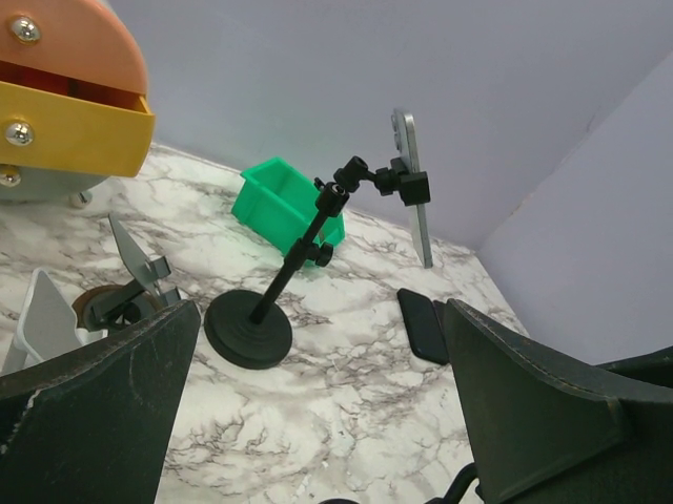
> Sideways distance, fingertips to the black stand at (248, 330)?
Left by 10.1 cm.
> How far across, left or right, is the phone at (403, 120) from the jaws?
Right by 5.9 cm.
> how much further forward from fingertips to the black stand at (248, 330)
Roughly 16.6 cm.
> What's the depth to the phone at (403, 120)?
Roughly 34.1 cm.
